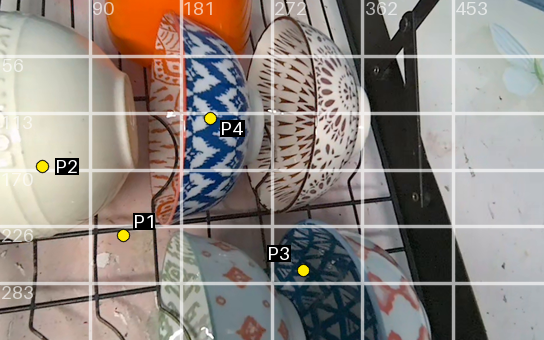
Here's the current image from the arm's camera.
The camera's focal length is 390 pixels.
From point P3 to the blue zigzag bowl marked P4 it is 12 centimeters.
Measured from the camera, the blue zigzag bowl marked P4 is 19 centimeters away.
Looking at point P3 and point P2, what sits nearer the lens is point P2.
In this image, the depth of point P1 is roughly 27 centimeters.
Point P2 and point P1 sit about 11 centimeters from each other.
